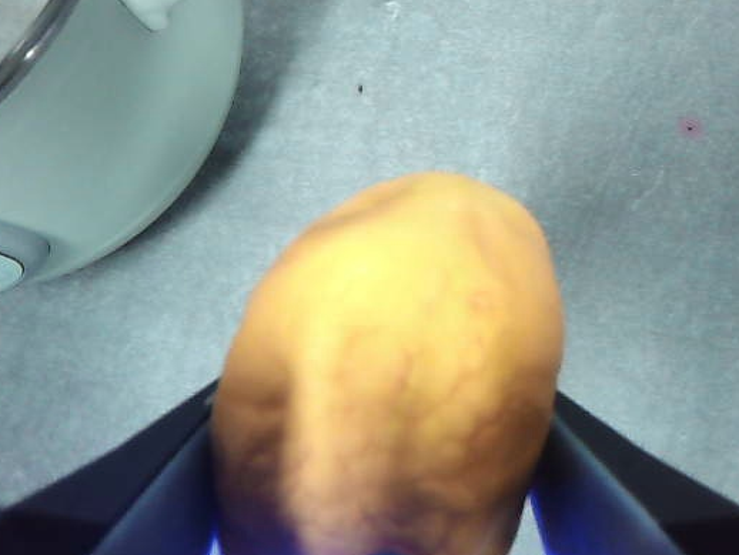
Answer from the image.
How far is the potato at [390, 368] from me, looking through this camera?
about 8.6 cm

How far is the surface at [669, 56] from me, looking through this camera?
about 30.6 cm

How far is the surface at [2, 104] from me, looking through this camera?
about 20.5 cm

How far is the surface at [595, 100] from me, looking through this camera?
about 30.8 cm

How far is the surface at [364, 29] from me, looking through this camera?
about 33.6 cm

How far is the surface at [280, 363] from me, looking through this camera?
about 9.1 cm

